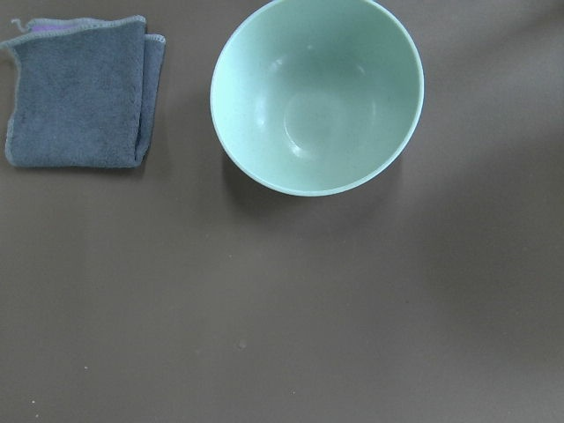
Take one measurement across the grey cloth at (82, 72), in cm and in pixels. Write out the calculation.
Real size ≈ 12.8 cm
Edge pixels: (82, 18), (82, 166)
Size in pixels = 166 - 18 = 148 px
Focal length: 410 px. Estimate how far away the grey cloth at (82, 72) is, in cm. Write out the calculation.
Depth = focal length * real size / size in pixels = 410 * 12.8 / 148 = 35.5 cm
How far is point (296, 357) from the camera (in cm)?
29.8
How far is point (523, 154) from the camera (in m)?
0.285
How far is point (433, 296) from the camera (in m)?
0.286
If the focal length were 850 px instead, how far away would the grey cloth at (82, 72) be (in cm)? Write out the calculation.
Depth = focal length * real size / size in pixels = 850 * 12.8 / 148 = 73.5 cm
